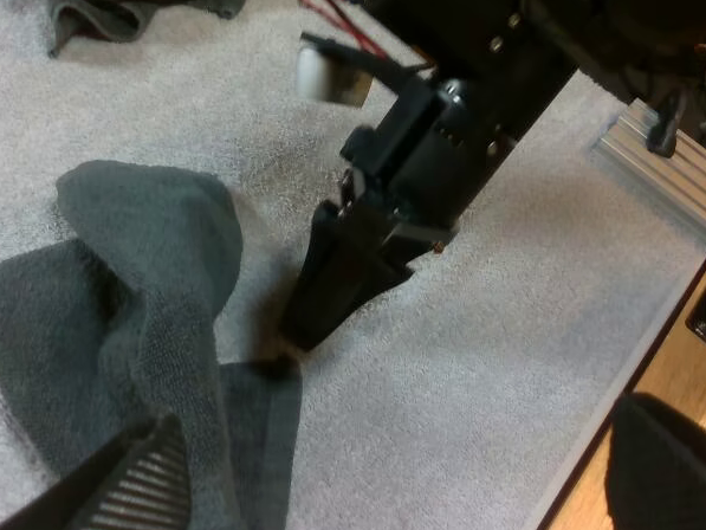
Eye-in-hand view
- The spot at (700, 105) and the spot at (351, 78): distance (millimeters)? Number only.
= 1025
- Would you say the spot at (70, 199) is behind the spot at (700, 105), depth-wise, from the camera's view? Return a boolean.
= false
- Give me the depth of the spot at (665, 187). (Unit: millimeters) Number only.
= 569
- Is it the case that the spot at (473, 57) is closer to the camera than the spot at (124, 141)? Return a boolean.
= true
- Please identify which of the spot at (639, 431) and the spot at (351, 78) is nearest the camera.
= spot at (639, 431)
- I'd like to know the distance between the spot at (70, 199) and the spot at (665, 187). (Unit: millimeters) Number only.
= 436
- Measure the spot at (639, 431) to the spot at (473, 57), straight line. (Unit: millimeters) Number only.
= 228
